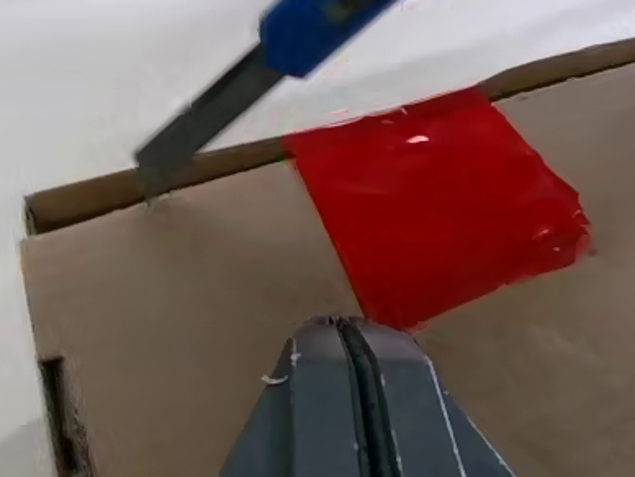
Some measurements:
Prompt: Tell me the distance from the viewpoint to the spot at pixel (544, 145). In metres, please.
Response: 0.141 m

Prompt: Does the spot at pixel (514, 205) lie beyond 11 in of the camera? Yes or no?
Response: No

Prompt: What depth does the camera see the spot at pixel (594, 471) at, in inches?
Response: 3.8 in

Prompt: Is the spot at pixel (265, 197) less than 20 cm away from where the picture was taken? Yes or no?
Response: Yes

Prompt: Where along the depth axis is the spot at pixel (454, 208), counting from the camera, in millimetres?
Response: 130 mm

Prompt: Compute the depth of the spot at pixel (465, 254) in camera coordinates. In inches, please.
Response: 4.8 in

